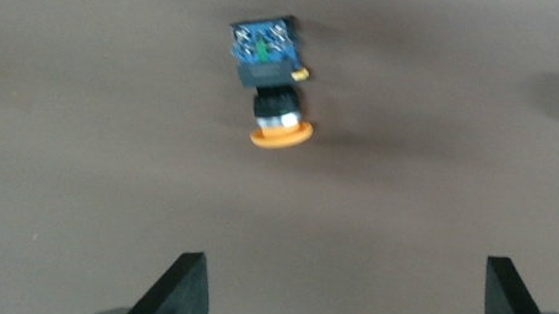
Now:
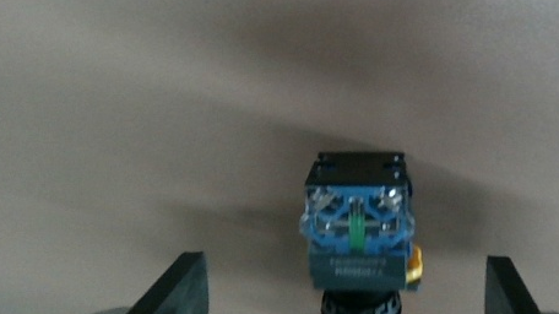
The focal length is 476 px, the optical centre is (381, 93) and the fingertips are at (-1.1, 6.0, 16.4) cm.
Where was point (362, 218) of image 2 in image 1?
[263, 42]
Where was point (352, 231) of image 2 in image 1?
[259, 50]
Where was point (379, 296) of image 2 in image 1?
[280, 88]
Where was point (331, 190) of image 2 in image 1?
[243, 27]
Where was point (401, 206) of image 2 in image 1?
[284, 33]
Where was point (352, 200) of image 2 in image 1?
[256, 32]
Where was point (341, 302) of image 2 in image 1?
[261, 94]
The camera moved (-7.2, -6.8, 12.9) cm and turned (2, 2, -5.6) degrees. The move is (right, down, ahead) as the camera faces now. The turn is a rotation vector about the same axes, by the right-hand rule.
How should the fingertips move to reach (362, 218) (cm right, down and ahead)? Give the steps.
In image 1: (263, 42)
Lens distortion: small
Without the rotation = (263, 42) rotated by (-2, -2, 5.6) degrees = (250, 46)
Parallax in y = 46 - 218 = -172 px
Pixels from centre = 46 - 93 = -47 px
Depth = (focal length · move down - pixels from centre · move ahead) / parallax = (476 · (-6.8) - (-47) · 12.9) / (-172) = (-3236.8 - (-606.3)) / (-172) = -2630.5 / (-172) = 15.3 cm
Right of the camera = (x - centre x) · depth / focal length = (362 - 381) · 15.3 / 476 = -0.6 cm
Down from the camera = (y - centre y) · depth / focal length = (218 - 93) · 15.3 / 476 = 4.0 cm
From the fingertips = (right, down, depth) - fingertips = (-0.6, 4.0, 15.3) - (-1.1, 6.0, 16.4) = (0.5, -2.0, -1.1) cm
Would closing now pinch that exact spot? no
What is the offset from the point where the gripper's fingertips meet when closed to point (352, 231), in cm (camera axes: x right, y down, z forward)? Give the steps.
In image 1: (259, 50)
Lens distortion: small
Without the rotation = (259, 50) rotated by (-2, -2, 5.6) degrees = (246, 54)
Parallax in y = 54 - 231 = -177 px
Pixels from centre = 54 - 93 = -39 px
Depth = (focal length · move down - pixels from centre · move ahead) / parallax = (476 · (-6.8) - (-39) · 12.9) / (-177) = (-3236.8 - (-503.1)) / (-177) = -2733.7 / (-177) = 15.4 cm
Right of the camera = (x - centre x) · depth / focal length = (352 - 381) · 15.4 / 476 = -0.9 cm
Down from the camera = (y - centre y) · depth / focal length = (231 - 93) · 15.4 / 476 = 4.5 cm
From the fingertips = (right, down, depth) - fingertips = (-0.9, 4.5, 15.4) - (-1.1, 6.0, 16.4) = (0.2, -1.5, -1.0) cm
Would closing now pinch that exact spot? maybe
